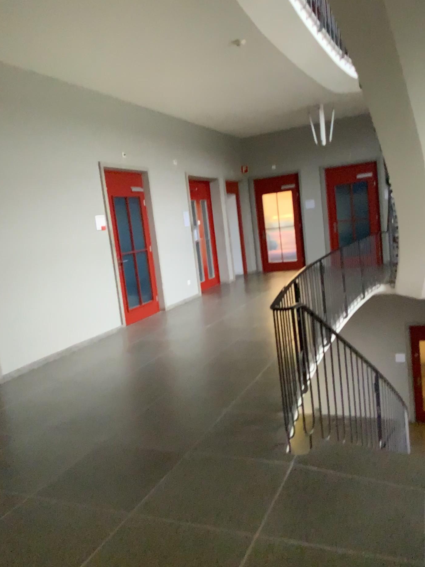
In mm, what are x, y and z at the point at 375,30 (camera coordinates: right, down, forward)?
(1155, -1796, 3411)

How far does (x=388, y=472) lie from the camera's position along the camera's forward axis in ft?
8.60

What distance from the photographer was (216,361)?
5.00 m

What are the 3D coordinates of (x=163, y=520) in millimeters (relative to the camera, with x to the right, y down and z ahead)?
(-241, 1167, 2399)

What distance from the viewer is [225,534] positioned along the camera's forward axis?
2.24 meters

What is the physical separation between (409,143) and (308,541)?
3497mm

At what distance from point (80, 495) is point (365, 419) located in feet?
8.05

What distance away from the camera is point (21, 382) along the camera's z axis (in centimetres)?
501

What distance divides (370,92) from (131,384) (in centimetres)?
336

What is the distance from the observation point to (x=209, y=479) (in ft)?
9.03

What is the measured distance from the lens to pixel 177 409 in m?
3.85

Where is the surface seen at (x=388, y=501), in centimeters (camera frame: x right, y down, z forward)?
(86, 106, 236)

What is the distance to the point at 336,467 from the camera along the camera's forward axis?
8.98 feet

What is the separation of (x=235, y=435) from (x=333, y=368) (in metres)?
0.88

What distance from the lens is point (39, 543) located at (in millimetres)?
2330

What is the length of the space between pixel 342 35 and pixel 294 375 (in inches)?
100

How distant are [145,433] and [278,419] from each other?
96 centimetres

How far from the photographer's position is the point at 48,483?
114 inches
